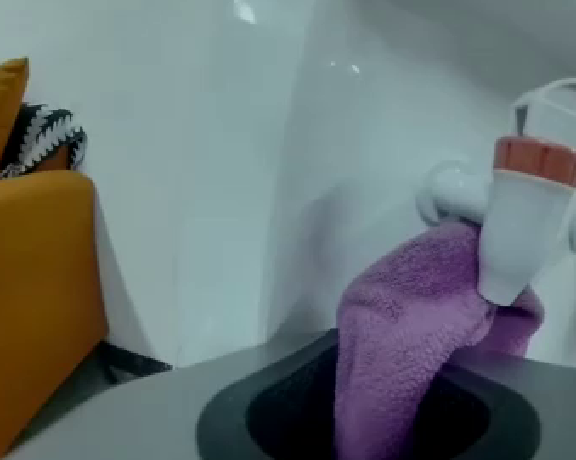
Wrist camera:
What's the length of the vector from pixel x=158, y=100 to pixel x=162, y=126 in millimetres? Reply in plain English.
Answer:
Looks like 47 mm.
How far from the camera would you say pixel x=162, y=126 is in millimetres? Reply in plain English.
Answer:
It's roughly 438 mm from the lens.
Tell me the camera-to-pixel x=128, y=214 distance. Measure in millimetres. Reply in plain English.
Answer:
It's 499 mm away.
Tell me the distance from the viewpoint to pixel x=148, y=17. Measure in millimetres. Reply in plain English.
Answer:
Its depth is about 380 mm.
